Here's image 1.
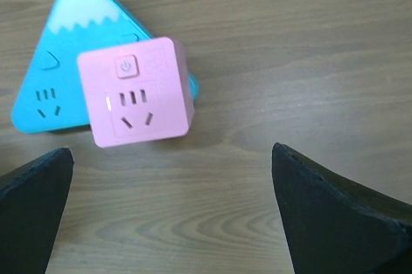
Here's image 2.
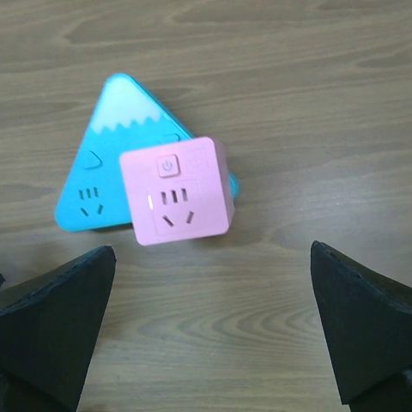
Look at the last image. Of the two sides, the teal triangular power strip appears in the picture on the left.
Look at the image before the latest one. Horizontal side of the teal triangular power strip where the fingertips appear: right
